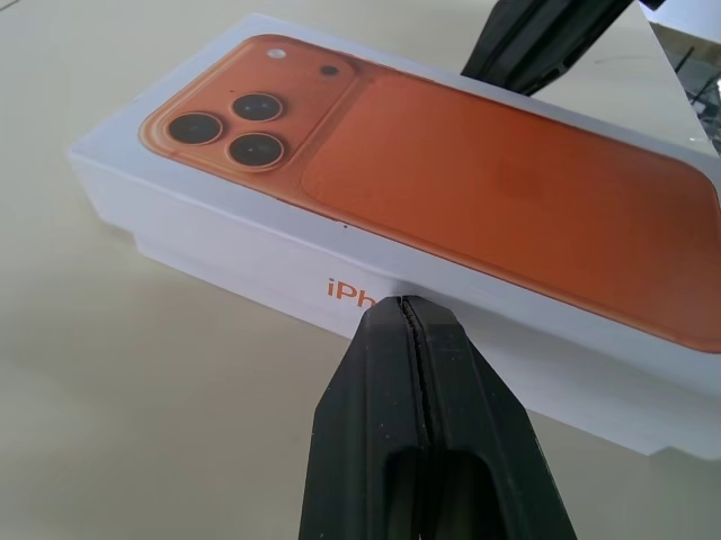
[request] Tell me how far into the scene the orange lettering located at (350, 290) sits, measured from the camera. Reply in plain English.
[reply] Relative to the camera, the orange lettering located at (350, 290) sits at a depth of 10.5 cm.
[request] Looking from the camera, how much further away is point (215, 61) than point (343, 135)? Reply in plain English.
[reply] Compared with point (343, 135), point (215, 61) is farther from the lens by 2.0 cm.
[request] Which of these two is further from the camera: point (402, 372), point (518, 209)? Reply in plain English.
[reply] Of point (402, 372) and point (518, 209), the more remote from the camera is point (518, 209).
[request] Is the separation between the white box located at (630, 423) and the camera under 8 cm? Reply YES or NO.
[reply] NO
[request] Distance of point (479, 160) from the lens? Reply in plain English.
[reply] The z-distance from the camera to point (479, 160) is 12.0 cm.
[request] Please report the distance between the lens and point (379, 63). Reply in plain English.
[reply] In camera coordinates, point (379, 63) has a depth of 14.6 cm.
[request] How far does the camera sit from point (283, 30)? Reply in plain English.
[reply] Relative to the camera, point (283, 30) sits at a depth of 15.6 cm.
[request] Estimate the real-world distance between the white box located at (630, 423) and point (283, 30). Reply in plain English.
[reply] From the white box located at (630, 423) to point (283, 30) it is 16.3 cm.
